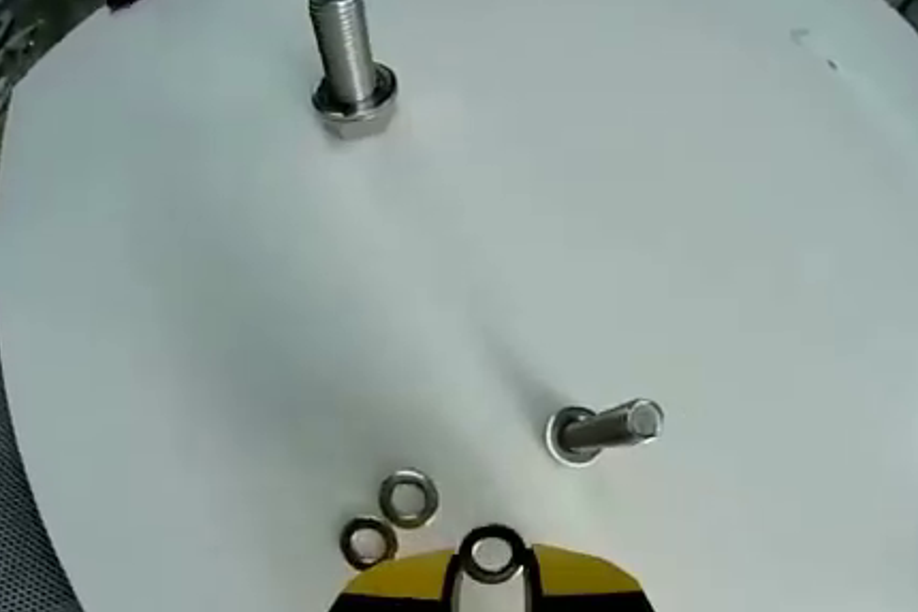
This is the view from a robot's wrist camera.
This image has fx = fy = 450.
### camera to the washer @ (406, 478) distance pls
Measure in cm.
13.8 centimetres

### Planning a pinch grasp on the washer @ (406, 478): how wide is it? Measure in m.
0.019 metres

